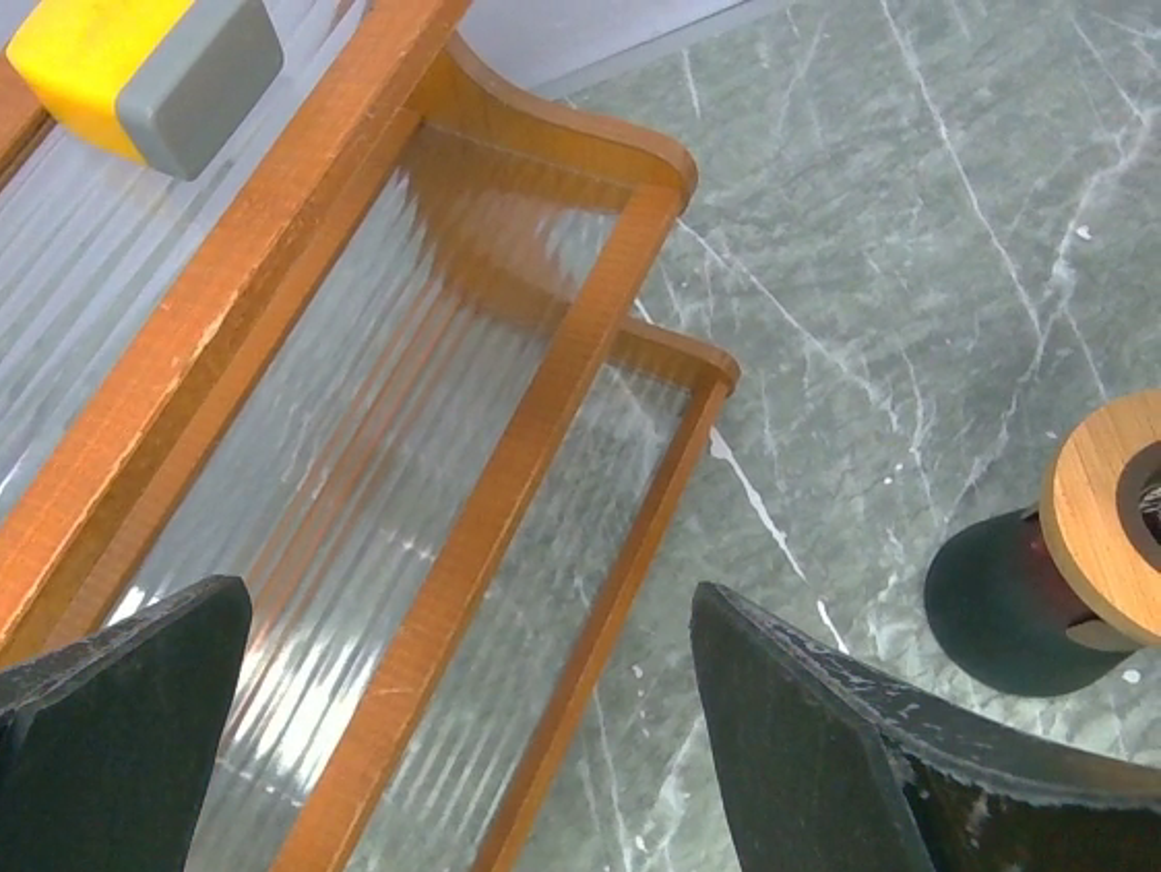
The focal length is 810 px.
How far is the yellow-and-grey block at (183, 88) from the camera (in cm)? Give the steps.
Real span ≈ 5.2 cm
Endpoints: (32, 88), (265, 88)
Span in pixels = 265 − 32 = 233 px
Distance from the camera = focal length × real span / span in pixels = 810 × 5.2 / 233 = 18.1 cm
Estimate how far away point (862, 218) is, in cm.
50.3
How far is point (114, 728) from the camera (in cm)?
10.5
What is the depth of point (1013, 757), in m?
0.07
